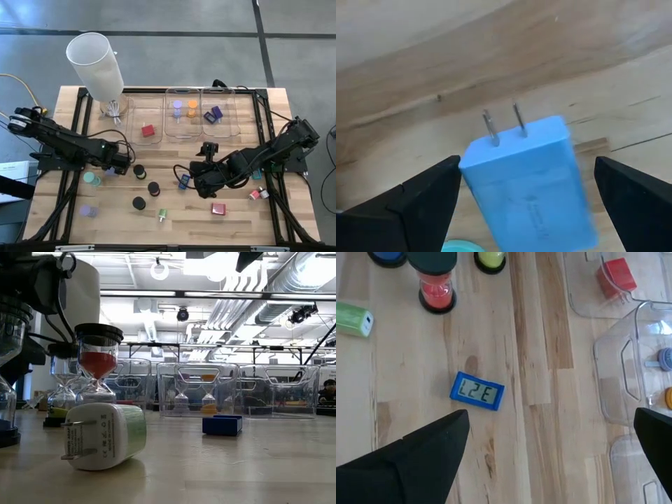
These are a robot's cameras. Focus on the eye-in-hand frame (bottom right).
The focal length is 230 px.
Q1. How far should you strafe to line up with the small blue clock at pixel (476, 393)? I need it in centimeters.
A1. Roughly 8.6 cm to the left.

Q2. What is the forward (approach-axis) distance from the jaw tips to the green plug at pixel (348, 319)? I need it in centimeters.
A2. 15.3 cm ahead.

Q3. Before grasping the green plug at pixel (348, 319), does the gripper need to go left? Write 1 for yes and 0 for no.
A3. 1

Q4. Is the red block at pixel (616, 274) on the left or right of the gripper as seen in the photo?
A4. Pretty sure it's right.

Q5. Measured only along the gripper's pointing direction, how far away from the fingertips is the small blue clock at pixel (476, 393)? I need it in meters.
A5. Estimated 0.170 m.

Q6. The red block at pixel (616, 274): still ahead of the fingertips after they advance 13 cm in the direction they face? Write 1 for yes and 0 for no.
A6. 1

